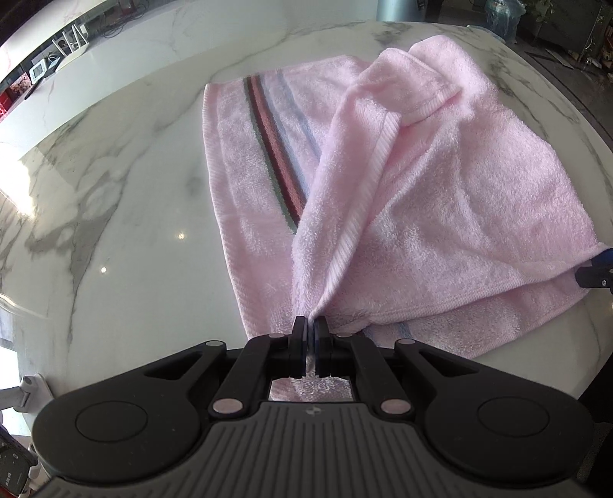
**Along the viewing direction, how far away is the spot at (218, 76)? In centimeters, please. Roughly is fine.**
27 centimeters

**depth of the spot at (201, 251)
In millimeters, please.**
181 millimeters

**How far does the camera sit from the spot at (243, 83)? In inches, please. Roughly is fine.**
10 inches

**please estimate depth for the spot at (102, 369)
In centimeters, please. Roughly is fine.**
15 centimeters

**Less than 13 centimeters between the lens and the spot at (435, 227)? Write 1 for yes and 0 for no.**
0

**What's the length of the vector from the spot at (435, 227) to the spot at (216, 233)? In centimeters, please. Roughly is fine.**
14 centimeters

